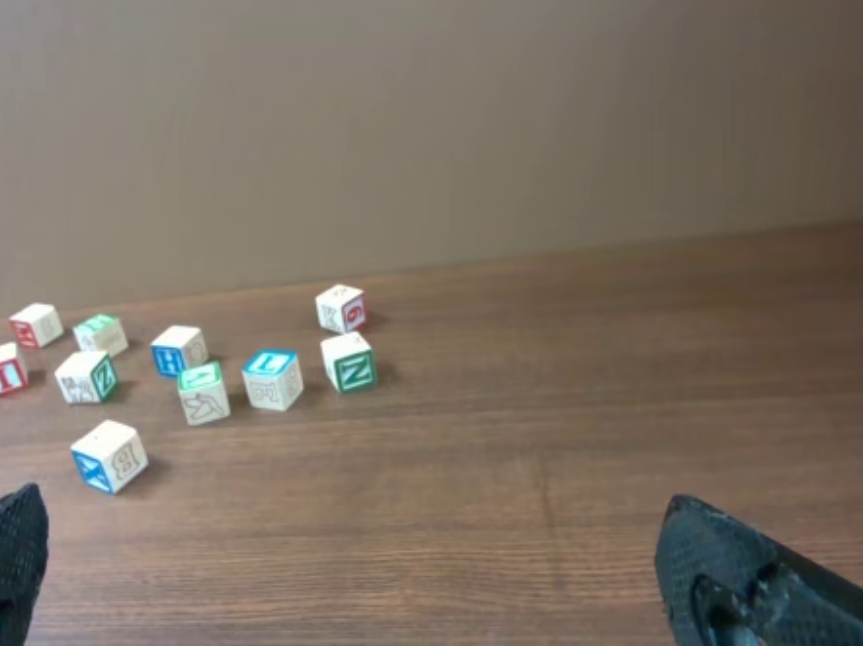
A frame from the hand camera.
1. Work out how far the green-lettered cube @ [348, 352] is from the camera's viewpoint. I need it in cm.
45.0 cm
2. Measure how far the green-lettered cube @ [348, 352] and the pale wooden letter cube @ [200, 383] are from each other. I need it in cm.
10.6 cm
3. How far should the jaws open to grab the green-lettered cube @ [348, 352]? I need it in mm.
35 mm
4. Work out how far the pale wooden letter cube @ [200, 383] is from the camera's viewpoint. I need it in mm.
442 mm
